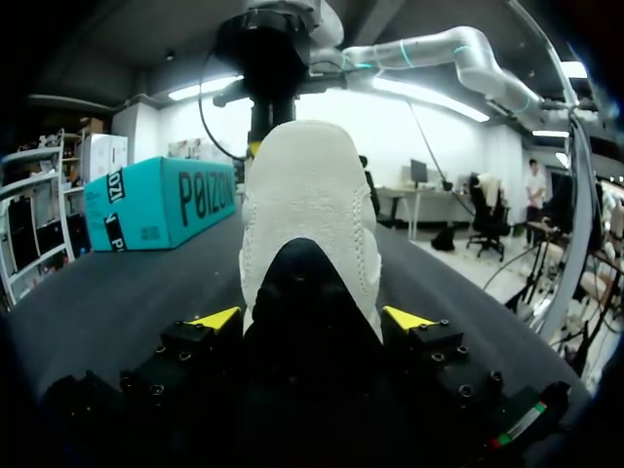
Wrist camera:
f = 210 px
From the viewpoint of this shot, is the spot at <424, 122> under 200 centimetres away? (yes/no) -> no
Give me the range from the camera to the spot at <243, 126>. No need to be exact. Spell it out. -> two hundred seventy-eight centimetres
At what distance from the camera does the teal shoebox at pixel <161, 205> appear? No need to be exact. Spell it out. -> twenty-six centimetres
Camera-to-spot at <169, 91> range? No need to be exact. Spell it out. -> two hundred three centimetres
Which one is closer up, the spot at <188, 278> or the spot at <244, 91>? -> the spot at <244, 91>
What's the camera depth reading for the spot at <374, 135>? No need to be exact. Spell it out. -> two hundred ninety-eight centimetres
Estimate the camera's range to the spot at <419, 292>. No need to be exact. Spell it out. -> seventeen centimetres
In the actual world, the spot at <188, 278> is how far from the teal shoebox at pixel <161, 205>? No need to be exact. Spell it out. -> sixteen centimetres
